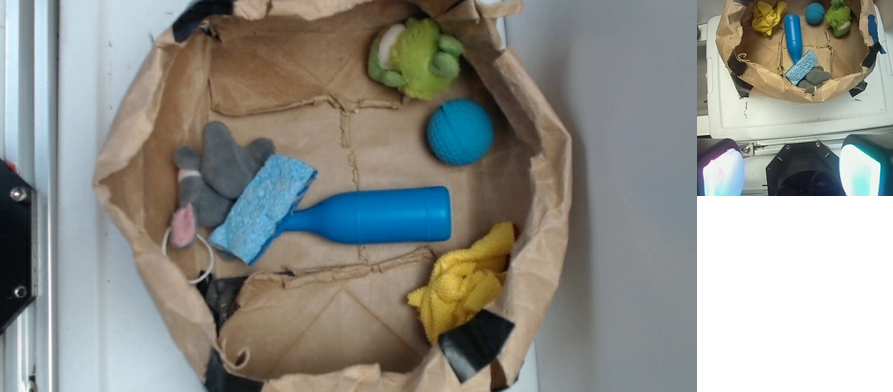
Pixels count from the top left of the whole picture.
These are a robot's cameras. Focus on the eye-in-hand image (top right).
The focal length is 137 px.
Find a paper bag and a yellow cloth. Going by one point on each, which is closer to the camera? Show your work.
Paper bag: pixel (759, 83), depth ≈ 17.2 cm
Yellow cloth: pixel (768, 16), depth ≈ 26.1 cm
Compare the depths: 17.2 < 26.1
Closer: paper bag
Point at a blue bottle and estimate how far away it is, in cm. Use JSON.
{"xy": [793, 35], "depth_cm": 26.2}
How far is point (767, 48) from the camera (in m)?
0.294
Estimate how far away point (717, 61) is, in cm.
29.8
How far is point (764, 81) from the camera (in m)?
0.168
